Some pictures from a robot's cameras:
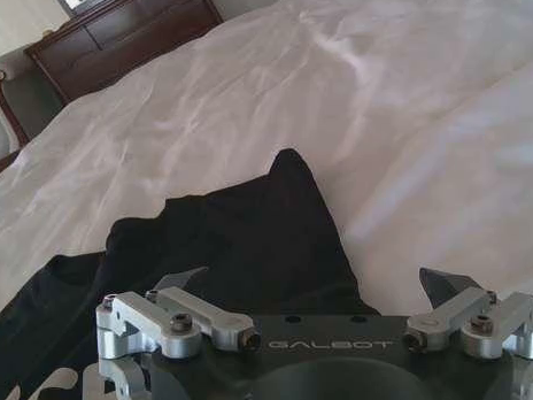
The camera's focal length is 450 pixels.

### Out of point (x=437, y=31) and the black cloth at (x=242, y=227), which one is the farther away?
point (x=437, y=31)

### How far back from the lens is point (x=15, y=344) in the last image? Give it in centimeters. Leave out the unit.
40.9

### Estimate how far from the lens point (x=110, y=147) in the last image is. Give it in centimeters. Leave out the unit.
76.9

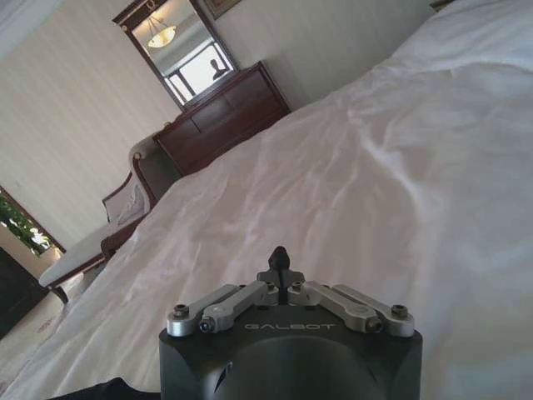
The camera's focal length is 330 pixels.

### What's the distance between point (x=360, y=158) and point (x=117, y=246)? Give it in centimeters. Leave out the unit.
138.7

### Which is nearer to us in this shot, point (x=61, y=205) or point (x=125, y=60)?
point (x=125, y=60)

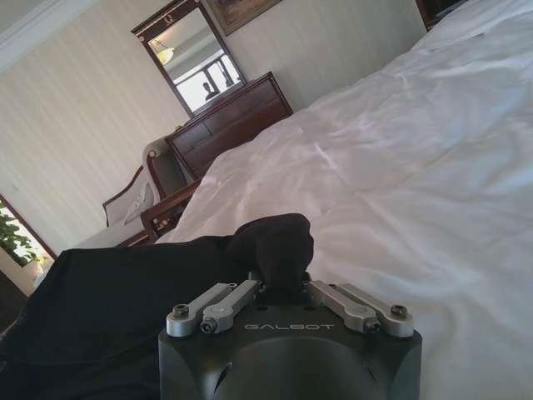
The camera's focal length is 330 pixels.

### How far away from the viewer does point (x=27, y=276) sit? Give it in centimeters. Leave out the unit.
433.6

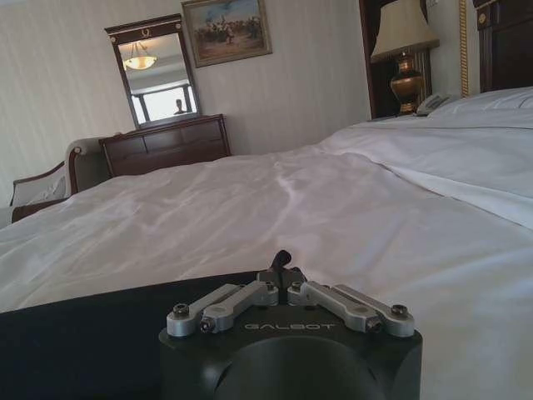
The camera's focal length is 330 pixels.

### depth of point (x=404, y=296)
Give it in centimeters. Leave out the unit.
29.5

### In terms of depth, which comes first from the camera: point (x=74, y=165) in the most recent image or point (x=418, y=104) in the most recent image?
point (x=418, y=104) in the most recent image

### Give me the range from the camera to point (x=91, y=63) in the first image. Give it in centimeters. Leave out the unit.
281.3

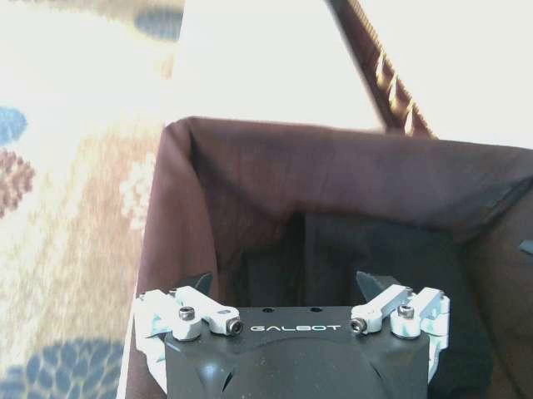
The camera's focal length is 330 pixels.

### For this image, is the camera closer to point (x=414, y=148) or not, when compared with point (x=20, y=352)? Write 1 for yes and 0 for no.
1

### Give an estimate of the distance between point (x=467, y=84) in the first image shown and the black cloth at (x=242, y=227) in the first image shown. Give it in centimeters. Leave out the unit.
24.2

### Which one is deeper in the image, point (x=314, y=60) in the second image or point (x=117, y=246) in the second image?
point (x=314, y=60) in the second image

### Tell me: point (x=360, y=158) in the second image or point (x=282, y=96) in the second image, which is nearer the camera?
point (x=360, y=158) in the second image

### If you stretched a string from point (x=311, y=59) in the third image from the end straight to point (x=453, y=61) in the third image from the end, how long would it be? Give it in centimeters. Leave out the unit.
265.4

